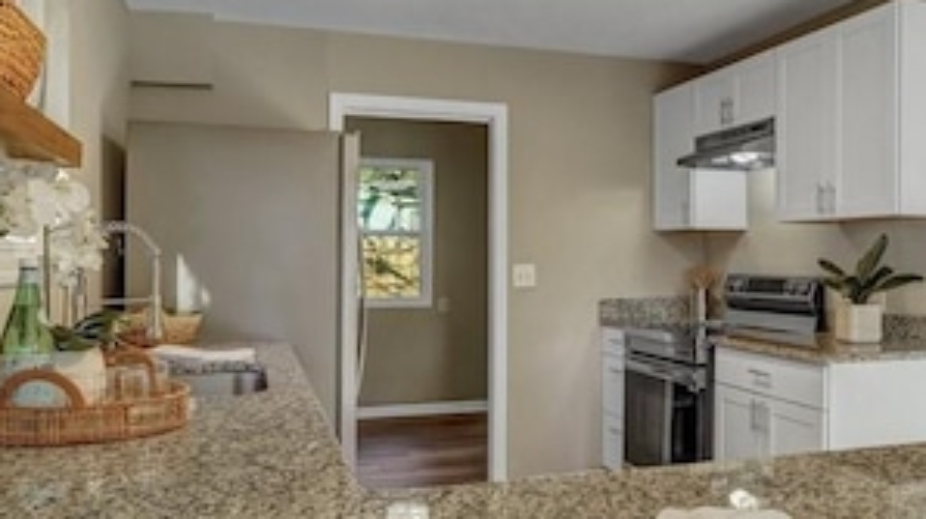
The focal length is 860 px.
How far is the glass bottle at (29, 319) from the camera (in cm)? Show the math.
Edges: (23, 264), (28, 368)
Real size ≈ 18.3 cm
Size in pixels = √((28 − 23)² + (368 − 264)²) = 104 px
Distance = focal length × real size ÷ size in pixels = 860 × 18.3 ÷ 104 = 151.3 cm
